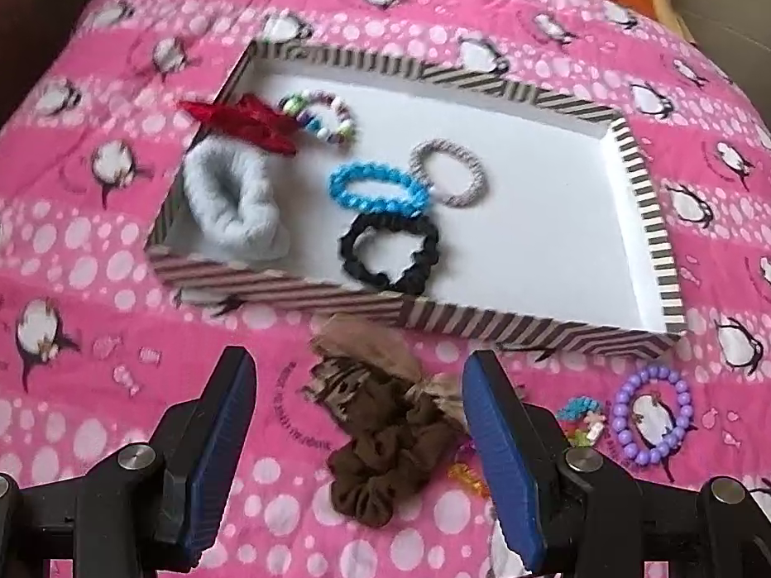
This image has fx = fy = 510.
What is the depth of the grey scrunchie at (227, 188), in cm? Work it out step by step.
Physical size ≈ 4.9 cm
Edge pixels: (191, 211), (272, 189)
Size in pixels = sqrt((272 - 191)^2 + (211 - 189)^2) = 84 px
Distance = focal length * physical size / size in pixels = 510 * 4.9 / 84 = 29.8 cm
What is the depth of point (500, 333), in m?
0.28
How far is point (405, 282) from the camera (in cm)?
29.8
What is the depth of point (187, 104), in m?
0.30
